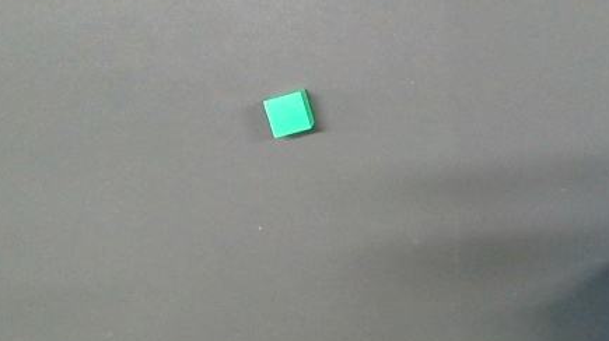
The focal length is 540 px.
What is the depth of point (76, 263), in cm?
56.5
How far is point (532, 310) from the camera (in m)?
0.584
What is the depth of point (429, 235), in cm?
56.0
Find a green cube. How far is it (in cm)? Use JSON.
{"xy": [289, 112], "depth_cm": 49.6}
